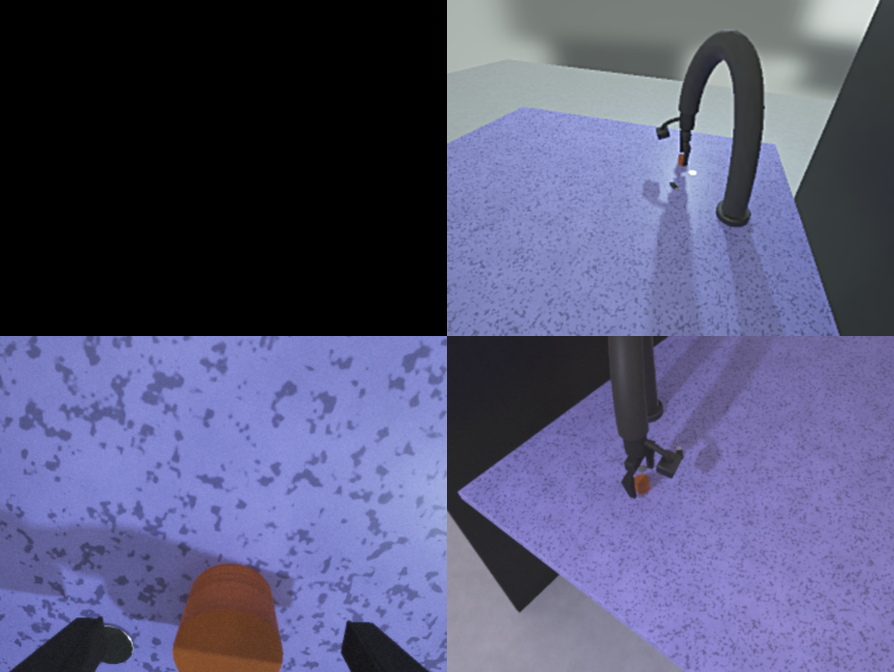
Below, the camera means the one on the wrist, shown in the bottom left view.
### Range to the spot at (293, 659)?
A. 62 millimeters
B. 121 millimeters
B

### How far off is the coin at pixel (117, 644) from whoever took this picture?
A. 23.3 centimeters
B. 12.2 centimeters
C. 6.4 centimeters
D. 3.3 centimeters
B

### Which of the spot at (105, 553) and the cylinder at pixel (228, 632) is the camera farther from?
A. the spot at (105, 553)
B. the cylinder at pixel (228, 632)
A

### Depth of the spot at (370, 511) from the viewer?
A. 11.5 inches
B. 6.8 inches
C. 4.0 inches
C

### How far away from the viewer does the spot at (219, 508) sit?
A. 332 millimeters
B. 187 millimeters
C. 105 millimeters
C

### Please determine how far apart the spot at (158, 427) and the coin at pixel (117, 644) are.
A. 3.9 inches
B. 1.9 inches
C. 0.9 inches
A

